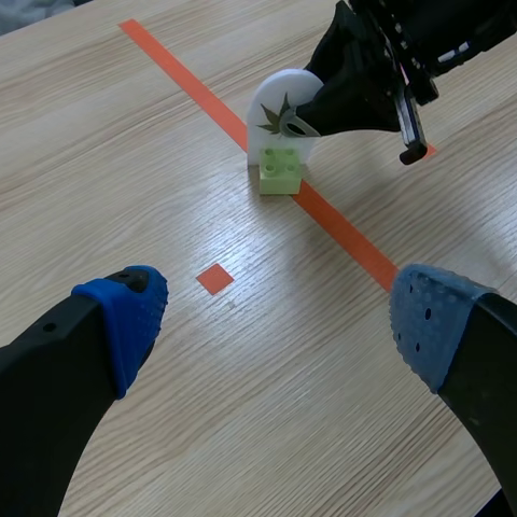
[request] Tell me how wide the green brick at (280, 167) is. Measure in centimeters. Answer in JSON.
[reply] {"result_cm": 3.1}
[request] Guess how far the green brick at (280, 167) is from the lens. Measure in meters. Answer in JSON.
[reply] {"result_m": 0.320}
